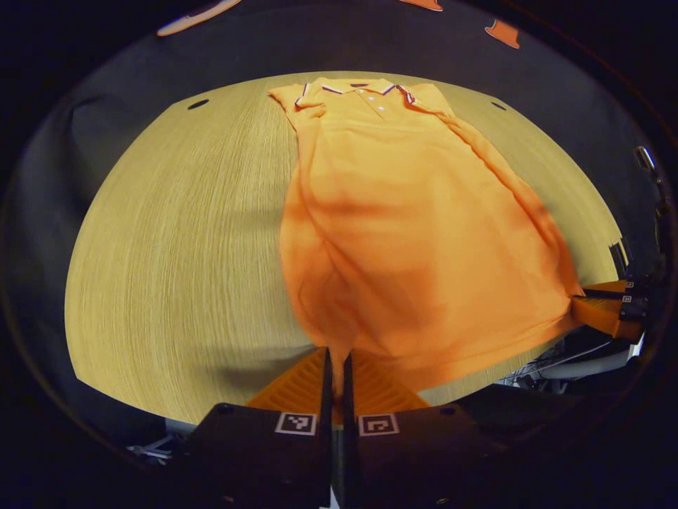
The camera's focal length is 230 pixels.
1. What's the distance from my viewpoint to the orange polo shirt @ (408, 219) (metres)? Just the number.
0.180
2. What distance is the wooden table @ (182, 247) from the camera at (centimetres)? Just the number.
17.0
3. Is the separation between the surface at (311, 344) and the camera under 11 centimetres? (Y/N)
N
